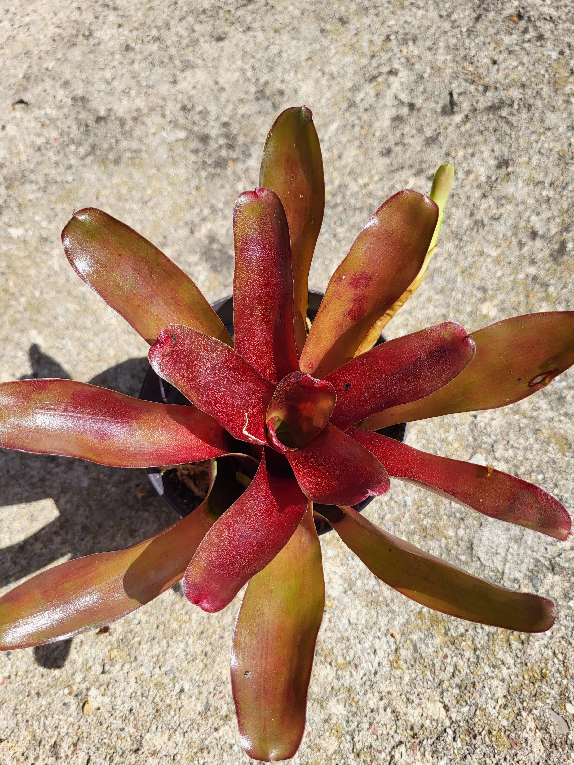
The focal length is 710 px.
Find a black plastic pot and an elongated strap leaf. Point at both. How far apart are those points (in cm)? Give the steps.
Black plastic pot: at (174, 395), depth ≈ 42.7 cm
Elongated strap leaf: at (296, 194), depth ≈ 34.4 cm
Gap across the image ≈ 12.3 cm
Depth gap = 42.7 − 34.4 = 8.3 cm
Straight-line distance = √(gap across the image² + depth gap²) = √(12.3² + 8.3²) = 14.8 cm
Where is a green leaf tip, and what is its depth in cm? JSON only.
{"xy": [441, 194], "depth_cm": 37.2}
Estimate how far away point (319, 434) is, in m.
0.299
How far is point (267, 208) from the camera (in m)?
0.304
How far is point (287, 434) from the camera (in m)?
0.307
